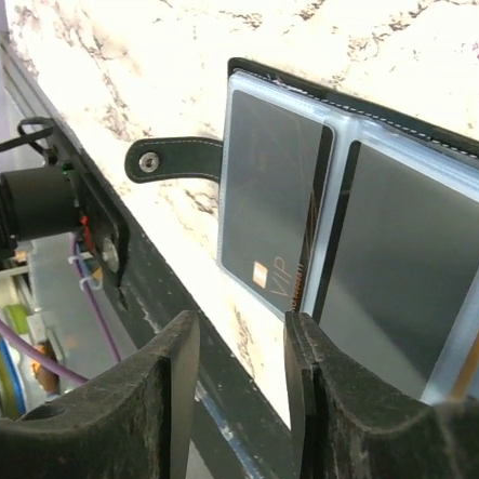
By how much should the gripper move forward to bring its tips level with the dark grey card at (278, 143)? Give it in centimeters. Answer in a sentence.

Counting only the direction the gripper points, the dark grey card at (278, 143) is ahead of the jaw tips by 6.5 cm.

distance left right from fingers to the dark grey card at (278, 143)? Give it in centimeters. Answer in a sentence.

To line the gripper up with the dark grey card at (278, 143), it needs to move 1.3 cm right.

